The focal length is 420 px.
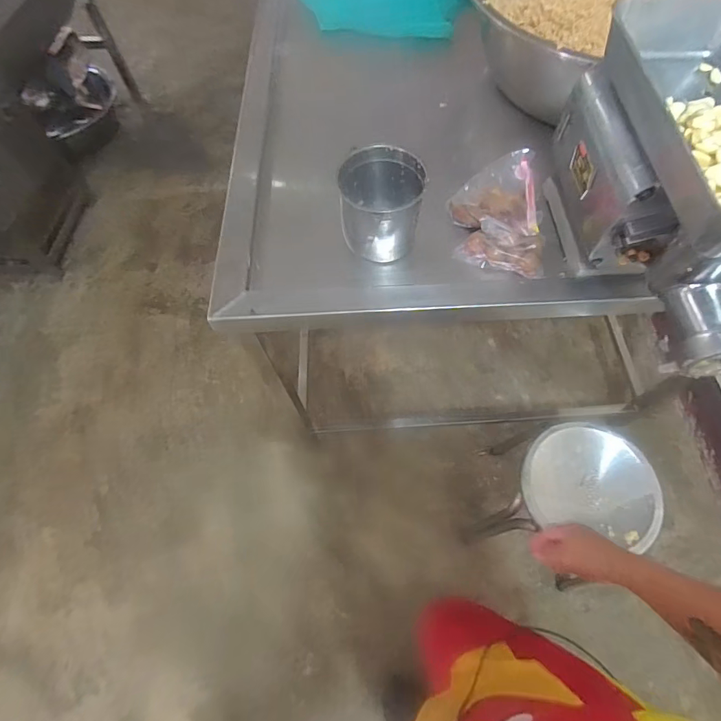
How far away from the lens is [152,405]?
1463 millimetres

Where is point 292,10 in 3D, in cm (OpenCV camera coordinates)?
(-16.9, -88.9, 103.3)

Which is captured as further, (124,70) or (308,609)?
(124,70)

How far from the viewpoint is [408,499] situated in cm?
128.1

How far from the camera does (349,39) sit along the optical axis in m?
0.991

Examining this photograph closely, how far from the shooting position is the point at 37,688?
1.154 metres

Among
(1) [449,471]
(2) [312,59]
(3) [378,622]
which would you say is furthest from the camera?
(1) [449,471]

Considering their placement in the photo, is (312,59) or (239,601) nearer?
(312,59)

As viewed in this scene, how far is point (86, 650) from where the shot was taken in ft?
3.887

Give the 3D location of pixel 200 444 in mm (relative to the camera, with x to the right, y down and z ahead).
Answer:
(-513, 269, 1424)

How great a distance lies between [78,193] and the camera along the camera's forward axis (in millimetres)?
1750

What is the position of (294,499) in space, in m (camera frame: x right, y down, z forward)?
(-0.192, 0.415, 1.306)

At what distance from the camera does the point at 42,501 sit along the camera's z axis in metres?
1.308

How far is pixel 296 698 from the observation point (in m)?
1.103

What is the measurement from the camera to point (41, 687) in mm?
1151

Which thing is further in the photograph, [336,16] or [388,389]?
[388,389]

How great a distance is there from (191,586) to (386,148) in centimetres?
125.6

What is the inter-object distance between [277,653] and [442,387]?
0.876 m

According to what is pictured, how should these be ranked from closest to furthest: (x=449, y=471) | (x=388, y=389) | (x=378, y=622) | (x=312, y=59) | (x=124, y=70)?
1. (x=312, y=59)
2. (x=378, y=622)
3. (x=449, y=471)
4. (x=388, y=389)
5. (x=124, y=70)

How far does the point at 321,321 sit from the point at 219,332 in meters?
0.354

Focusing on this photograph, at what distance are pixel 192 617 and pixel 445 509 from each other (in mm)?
756

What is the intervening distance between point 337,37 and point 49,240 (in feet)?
4.500

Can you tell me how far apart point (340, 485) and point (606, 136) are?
1.099 metres
